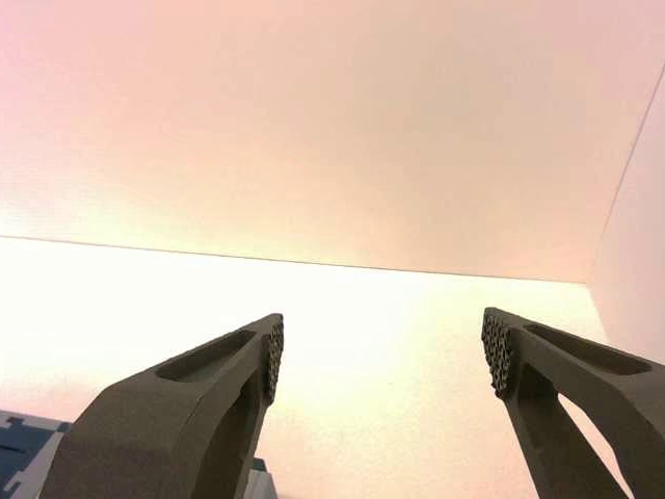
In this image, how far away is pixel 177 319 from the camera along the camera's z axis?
2.102 feet

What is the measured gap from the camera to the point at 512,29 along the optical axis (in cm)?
49.2

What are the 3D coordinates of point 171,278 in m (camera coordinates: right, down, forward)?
(-0.254, 0.046, 0.716)

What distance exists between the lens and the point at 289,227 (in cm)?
69.5

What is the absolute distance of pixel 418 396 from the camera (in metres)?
0.518

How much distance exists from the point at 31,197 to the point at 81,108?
0.695 feet

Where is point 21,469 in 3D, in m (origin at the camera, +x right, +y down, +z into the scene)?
(-0.252, 0.179, 0.368)

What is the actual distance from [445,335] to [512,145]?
0.878 ft

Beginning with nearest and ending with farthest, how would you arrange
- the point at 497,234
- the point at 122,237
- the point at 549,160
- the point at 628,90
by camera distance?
the point at 628,90 → the point at 549,160 → the point at 497,234 → the point at 122,237

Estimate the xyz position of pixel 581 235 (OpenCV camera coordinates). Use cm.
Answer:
(36.0, -2.0, 61.7)

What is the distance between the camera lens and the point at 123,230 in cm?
76.0

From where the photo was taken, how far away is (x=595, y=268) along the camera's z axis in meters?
0.632

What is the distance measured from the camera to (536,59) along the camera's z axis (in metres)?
0.505

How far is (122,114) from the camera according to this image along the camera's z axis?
0.639 metres

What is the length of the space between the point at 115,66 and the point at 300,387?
1.594 feet

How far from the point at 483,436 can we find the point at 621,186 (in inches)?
14.77

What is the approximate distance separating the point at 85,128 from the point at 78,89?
5.6 centimetres

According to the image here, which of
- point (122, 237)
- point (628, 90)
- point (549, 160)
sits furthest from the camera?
point (122, 237)

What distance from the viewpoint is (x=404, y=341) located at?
0.588 metres

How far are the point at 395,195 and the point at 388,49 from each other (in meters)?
0.196

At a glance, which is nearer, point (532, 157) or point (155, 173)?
point (532, 157)

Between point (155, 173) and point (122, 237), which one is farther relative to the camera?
point (122, 237)

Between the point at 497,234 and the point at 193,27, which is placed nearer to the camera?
the point at 193,27
